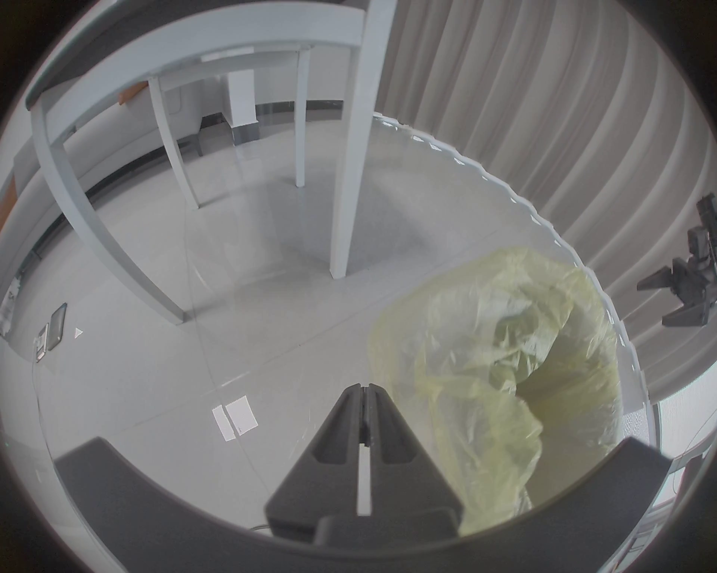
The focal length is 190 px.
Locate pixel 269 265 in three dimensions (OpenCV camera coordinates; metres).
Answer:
(-0.188, -0.046, 0.388)

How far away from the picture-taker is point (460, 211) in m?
0.65

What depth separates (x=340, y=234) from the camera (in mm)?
299

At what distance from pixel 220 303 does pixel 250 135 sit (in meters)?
0.95

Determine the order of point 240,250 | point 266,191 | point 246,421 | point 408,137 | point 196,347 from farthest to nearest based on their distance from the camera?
1. point 408,137
2. point 266,191
3. point 240,250
4. point 196,347
5. point 246,421

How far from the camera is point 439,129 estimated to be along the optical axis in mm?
1065

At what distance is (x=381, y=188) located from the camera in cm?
63.1

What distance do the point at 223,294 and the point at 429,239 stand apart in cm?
52.4

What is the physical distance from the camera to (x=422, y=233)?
0.53 m

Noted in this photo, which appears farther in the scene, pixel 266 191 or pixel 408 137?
pixel 408 137

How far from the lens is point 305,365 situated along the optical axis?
297 mm

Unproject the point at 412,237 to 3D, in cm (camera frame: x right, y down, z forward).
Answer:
(14.6, -13.5, 50.6)

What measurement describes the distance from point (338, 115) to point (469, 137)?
3.548 ft

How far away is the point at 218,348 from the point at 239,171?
0.66 metres

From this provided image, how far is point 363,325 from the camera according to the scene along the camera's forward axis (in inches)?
13.80

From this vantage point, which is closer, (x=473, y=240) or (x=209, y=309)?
(x=209, y=309)

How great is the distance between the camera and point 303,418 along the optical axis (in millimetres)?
252

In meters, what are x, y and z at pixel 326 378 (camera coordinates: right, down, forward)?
(-0.051, 0.147, 0.291)

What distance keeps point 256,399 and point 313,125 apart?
147.2cm

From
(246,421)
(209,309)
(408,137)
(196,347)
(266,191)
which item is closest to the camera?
(246,421)

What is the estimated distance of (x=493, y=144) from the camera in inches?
34.17

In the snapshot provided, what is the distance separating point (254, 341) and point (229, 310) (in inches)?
3.30

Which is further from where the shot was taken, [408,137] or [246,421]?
[408,137]
